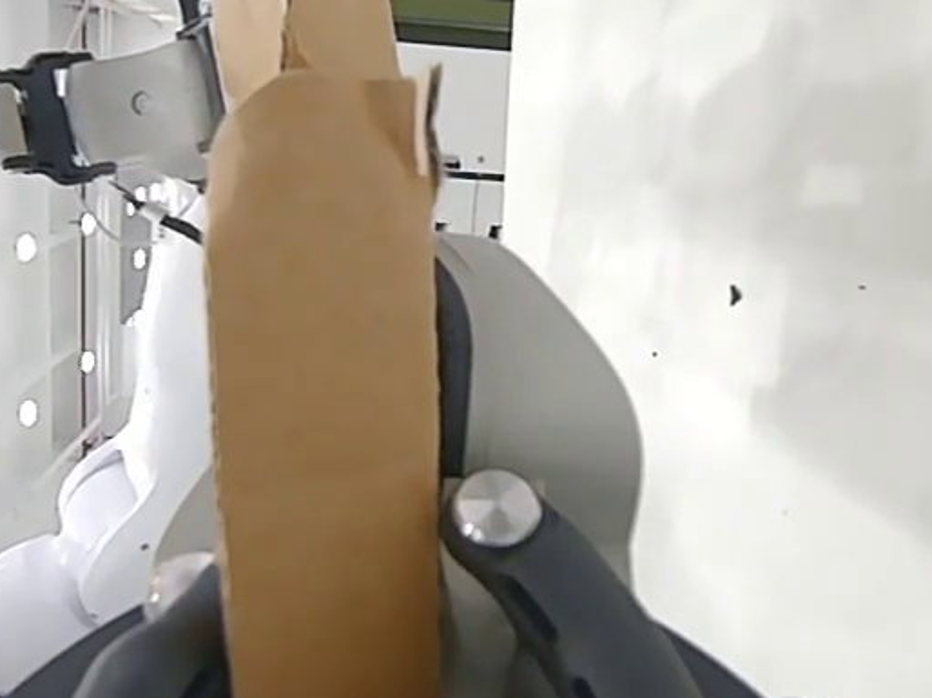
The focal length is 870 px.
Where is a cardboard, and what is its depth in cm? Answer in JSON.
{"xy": [318, 231], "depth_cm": 7.7}
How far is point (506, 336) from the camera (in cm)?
10.5
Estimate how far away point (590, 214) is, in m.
0.488
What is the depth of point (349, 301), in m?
0.078
